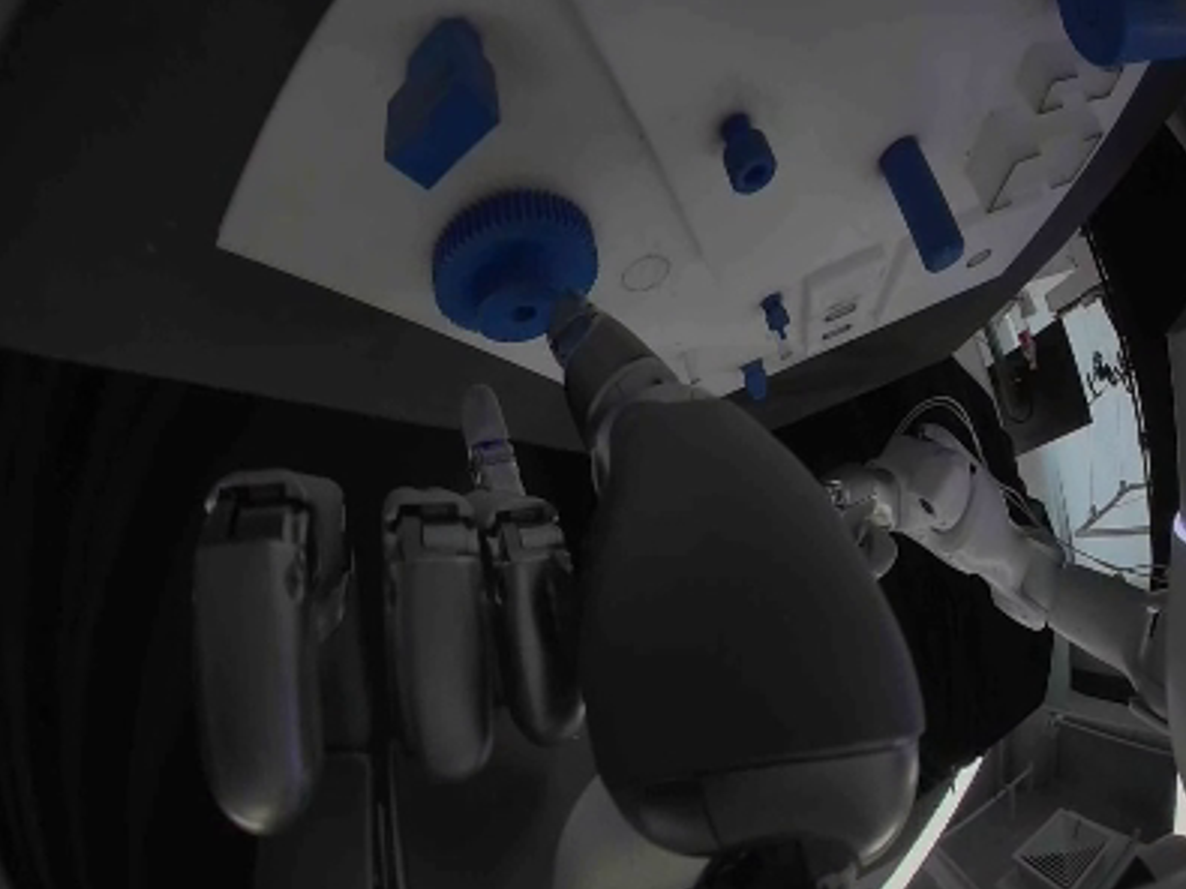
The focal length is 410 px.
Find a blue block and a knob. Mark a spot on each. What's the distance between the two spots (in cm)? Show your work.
Blue block: at (442, 97), depth ≈ 5.7 cm
Knob: at (514, 262), depth ≈ 12.0 cm
Gap across the image ≈ 0.3 cm
Depth gap = 12.0 − 5.7 = 6.3 cm
Straight-line distance = √(gap across the image² + depth gap²) = √(0.3² + 6.3²) = 6.3 cm
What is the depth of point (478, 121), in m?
0.063
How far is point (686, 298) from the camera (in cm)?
20.1
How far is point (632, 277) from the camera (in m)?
0.173
